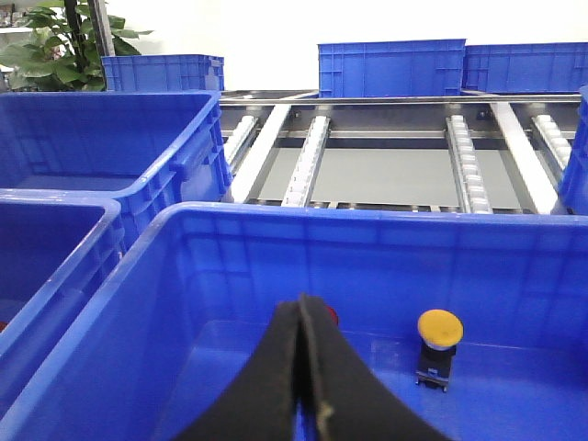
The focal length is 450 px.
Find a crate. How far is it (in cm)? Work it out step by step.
Location: (425, 68)
Opposite edges: (320, 70), (462, 67)
Size in the image = sqrt((462 - 320)^2 + (70 - 67)^2) = 142 px
Actual size: about 42.5 cm
Distance from the camera = focal length * actual size / size in the image = 450 * 42.5 / 142 = 134.7 cm
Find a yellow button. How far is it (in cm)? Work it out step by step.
Location: (439, 326)
Opposite edges: (418, 328), (462, 328)
Size in the image = 462 - 418 = 44 px
Actual size: about 3.8 cm
Distance from the camera = focal length * actual size / size in the image = 450 * 3.8 / 44 = 38.9 cm
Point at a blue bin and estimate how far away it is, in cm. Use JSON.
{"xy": [143, 151], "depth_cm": 81.9}
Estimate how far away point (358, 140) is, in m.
1.085
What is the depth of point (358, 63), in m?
1.407
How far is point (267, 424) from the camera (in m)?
0.065
